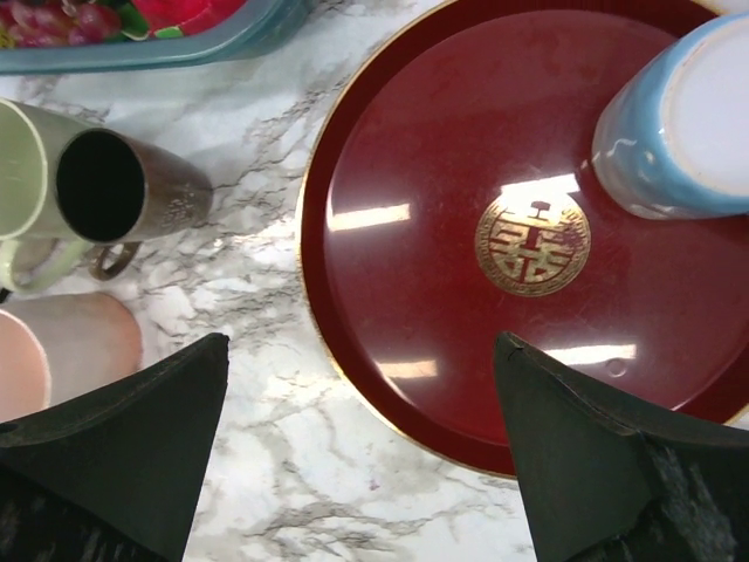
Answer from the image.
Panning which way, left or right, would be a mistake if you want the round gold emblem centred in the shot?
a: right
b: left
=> b: left
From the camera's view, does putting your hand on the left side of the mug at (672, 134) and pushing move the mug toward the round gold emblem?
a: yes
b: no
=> b: no
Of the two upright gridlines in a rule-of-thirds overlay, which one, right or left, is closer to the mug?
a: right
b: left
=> a: right
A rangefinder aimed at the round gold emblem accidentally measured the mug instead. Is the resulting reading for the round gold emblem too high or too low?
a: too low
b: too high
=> a: too low
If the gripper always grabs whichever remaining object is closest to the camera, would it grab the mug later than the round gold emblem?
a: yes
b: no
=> b: no
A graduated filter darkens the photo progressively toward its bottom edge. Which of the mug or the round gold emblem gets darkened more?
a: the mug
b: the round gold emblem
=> b: the round gold emblem
